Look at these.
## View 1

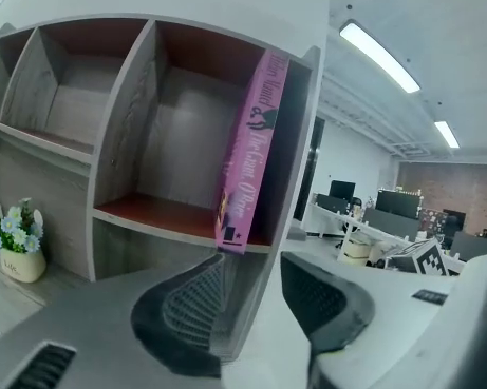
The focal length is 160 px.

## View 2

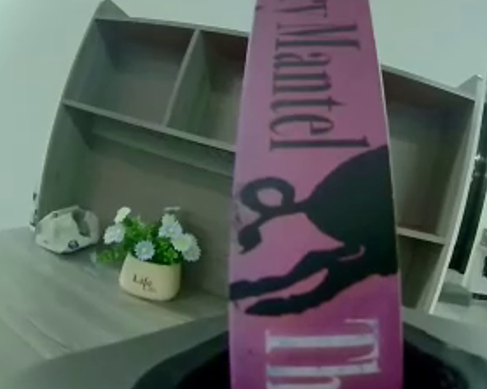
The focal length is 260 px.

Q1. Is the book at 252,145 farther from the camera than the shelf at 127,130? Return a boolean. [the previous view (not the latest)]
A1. False

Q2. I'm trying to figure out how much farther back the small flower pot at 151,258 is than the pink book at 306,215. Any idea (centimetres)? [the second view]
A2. 44.5 centimetres

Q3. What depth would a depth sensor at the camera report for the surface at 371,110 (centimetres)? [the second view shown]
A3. 7.1 centimetres

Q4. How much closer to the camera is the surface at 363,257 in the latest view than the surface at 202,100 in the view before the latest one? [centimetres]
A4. 21.5 centimetres

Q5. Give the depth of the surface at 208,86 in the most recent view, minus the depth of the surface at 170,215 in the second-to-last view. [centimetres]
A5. 35.8 centimetres

